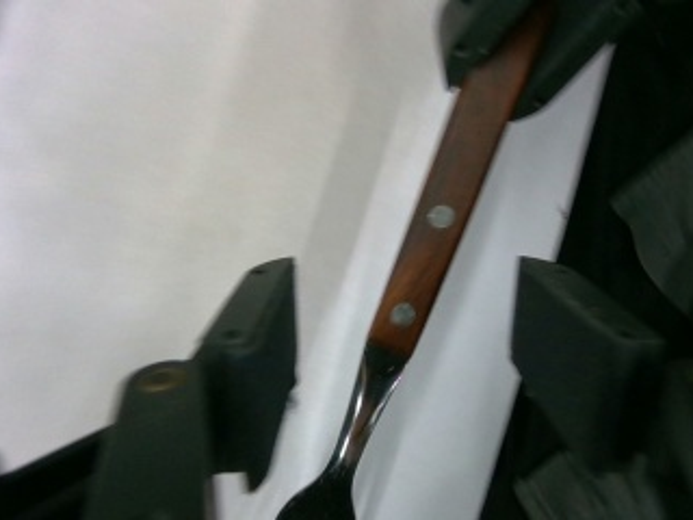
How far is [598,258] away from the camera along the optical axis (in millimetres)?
234

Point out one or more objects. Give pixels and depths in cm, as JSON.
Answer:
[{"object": "handle", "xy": [440, 228], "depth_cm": 11.8}]

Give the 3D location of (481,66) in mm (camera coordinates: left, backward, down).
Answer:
(-34, -117, -49)

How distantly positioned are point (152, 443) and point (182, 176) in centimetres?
13.3

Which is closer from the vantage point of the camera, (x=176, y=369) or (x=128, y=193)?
(x=176, y=369)

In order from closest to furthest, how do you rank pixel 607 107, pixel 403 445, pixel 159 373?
1. pixel 159 373
2. pixel 403 445
3. pixel 607 107

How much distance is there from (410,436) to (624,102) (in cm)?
19.0

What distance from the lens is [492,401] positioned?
6.72 inches

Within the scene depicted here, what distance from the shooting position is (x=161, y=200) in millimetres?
172

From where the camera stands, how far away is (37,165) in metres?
0.172

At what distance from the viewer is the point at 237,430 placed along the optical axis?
2.88 inches

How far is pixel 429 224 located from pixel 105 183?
0.399 ft

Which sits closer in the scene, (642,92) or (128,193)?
(128,193)

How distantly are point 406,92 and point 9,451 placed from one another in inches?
7.48

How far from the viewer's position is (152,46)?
0.175 m

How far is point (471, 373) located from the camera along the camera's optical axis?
17.1 centimetres

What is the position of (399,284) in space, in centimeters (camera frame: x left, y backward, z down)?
(-1.4, -12.0, 0.6)

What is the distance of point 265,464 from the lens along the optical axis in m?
0.079
